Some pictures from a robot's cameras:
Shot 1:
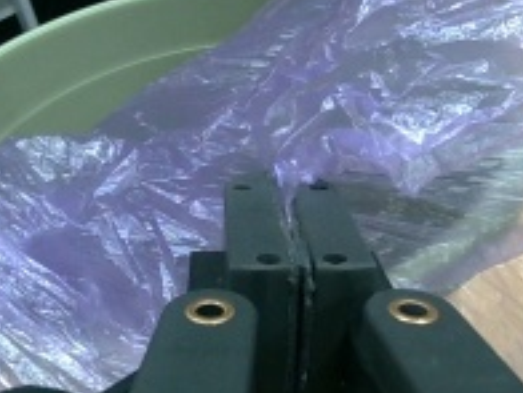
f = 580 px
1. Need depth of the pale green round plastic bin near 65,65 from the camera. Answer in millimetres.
266 millimetres
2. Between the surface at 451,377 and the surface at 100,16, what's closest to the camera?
the surface at 451,377
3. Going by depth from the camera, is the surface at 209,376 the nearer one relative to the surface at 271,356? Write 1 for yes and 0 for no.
1
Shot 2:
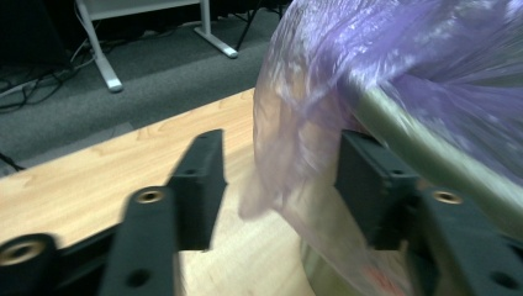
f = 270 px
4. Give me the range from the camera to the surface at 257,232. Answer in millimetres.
262 millimetres
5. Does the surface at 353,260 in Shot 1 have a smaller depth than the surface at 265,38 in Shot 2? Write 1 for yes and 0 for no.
1
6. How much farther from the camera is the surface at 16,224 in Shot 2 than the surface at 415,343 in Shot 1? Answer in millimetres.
178 millimetres
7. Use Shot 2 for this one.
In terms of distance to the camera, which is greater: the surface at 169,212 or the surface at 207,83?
the surface at 207,83
